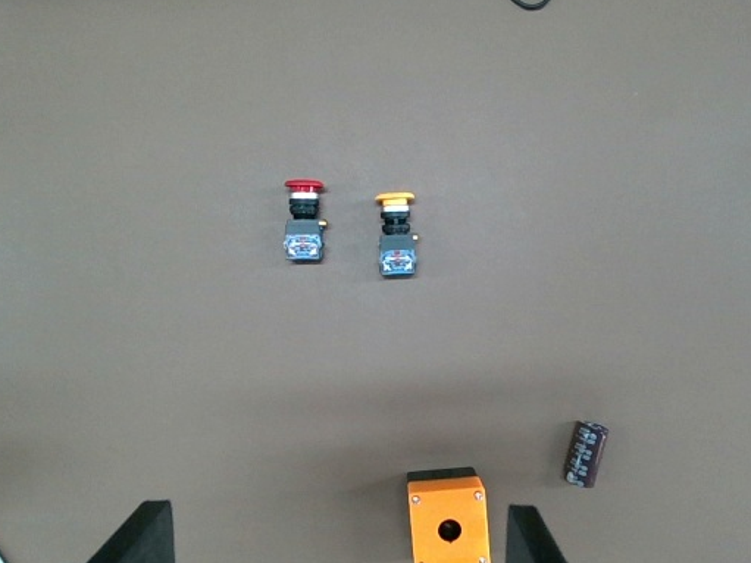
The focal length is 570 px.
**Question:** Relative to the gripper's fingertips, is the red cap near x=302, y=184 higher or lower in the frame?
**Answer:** Higher.

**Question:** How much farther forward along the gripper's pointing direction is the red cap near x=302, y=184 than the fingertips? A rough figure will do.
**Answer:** Around 16 in.

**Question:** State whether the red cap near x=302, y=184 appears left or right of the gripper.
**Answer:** Left.

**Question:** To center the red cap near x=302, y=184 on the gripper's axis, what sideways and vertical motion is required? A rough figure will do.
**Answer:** 3 in to the left / 5 in up.

